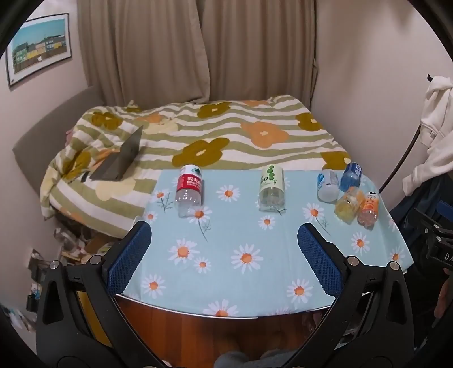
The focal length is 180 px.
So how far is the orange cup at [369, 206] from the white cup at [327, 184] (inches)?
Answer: 5.2 inches
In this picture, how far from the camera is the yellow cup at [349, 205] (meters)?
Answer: 0.334 meters
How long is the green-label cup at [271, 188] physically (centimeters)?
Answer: 11.9 centimeters
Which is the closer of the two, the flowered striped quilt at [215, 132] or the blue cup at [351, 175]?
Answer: the blue cup
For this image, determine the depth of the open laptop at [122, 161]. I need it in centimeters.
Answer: 73.8 centimeters
